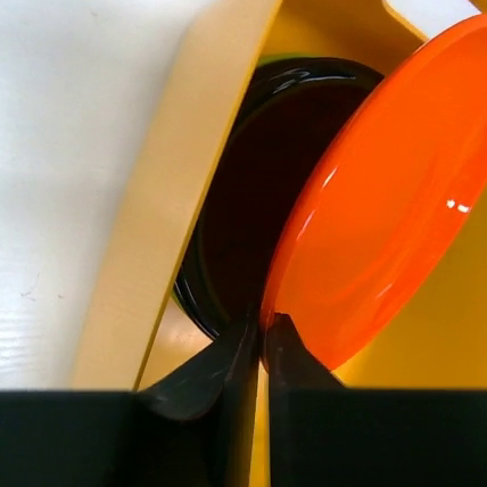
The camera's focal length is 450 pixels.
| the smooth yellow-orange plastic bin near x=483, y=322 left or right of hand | right |
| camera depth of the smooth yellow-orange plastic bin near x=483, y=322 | 25 centimeters |
